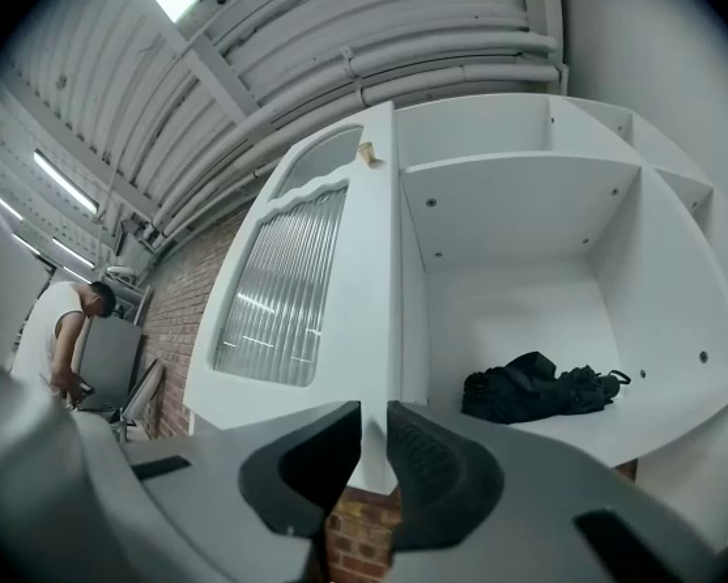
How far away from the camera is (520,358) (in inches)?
8.90

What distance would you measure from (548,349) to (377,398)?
33.7 cm

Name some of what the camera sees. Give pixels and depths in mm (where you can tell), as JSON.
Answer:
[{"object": "cabinet door", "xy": [373, 315], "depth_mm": 139}, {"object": "bare shelf", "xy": [656, 424]}]

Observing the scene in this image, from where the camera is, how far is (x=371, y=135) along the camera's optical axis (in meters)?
0.290

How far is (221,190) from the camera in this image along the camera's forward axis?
124.8 cm

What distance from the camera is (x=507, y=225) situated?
277 millimetres

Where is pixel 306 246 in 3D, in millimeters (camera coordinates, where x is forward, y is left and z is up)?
(229, 68, 54)

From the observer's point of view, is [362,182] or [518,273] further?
[518,273]

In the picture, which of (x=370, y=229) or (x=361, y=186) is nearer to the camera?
(x=370, y=229)

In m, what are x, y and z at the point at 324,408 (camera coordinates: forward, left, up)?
(0.093, 0.021, -0.061)

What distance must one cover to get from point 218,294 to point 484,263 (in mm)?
475

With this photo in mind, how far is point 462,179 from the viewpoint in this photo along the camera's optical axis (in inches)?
9.07

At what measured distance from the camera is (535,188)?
0.211 meters

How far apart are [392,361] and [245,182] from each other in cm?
158.6

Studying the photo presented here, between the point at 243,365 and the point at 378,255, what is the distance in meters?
0.181

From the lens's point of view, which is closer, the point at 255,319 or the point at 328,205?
the point at 255,319

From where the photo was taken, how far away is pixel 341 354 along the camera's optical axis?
13.4 cm

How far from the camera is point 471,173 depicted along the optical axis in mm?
220
